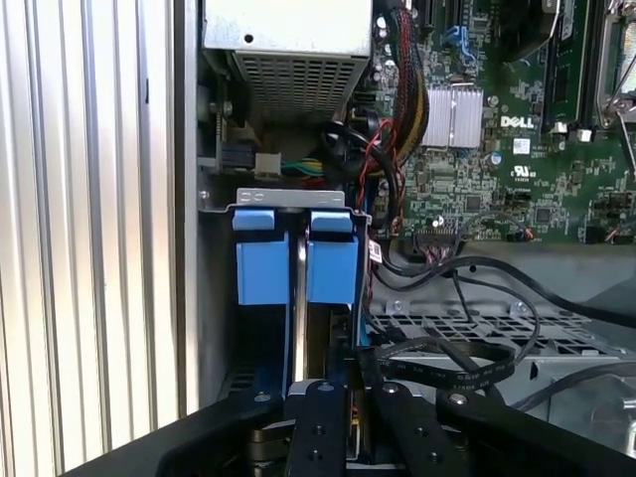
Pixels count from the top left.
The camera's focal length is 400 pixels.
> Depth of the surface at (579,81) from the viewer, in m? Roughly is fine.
0.27
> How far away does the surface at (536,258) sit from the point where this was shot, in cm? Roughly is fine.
33
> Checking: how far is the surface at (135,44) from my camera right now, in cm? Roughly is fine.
30
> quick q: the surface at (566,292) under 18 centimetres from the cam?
no
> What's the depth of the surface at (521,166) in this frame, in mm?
304
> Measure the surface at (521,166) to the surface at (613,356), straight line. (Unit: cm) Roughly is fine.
15
